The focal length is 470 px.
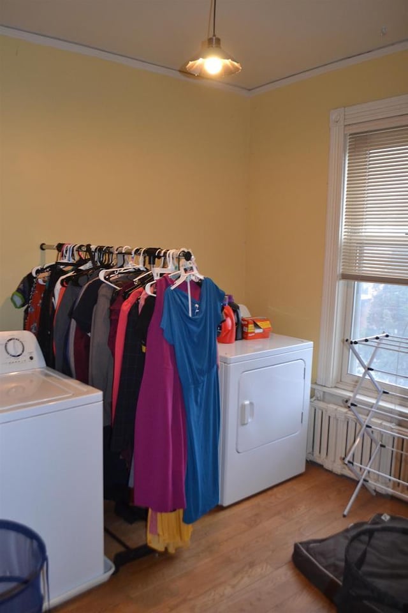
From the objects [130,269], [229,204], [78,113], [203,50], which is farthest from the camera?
[229,204]

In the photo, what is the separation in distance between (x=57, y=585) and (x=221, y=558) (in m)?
0.78

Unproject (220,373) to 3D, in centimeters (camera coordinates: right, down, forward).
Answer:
(9, 38, 265)

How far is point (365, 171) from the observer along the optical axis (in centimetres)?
294

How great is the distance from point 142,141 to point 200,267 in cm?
98

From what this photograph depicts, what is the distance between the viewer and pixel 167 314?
1979 millimetres

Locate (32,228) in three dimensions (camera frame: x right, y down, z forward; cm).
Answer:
(-101, -46, 276)

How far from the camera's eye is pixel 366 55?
2805 millimetres

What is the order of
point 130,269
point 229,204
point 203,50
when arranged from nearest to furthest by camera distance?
point 203,50 < point 130,269 < point 229,204

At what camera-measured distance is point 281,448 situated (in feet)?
9.68

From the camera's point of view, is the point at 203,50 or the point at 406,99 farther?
the point at 406,99

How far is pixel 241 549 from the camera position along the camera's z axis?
236 centimetres

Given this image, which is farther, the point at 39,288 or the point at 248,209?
the point at 248,209

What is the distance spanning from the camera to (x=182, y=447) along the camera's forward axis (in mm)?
2053

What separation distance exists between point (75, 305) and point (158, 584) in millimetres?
1327

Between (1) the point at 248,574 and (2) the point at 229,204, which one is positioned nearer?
(1) the point at 248,574

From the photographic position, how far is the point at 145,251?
2283mm

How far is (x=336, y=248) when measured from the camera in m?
3.08

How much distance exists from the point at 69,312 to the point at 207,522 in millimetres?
1374

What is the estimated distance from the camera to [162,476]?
6.57 ft

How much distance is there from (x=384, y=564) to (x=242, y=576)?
64 cm

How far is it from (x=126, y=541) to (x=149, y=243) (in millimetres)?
1840

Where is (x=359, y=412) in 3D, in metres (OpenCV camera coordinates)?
(1.00, 0.68, 3.01)
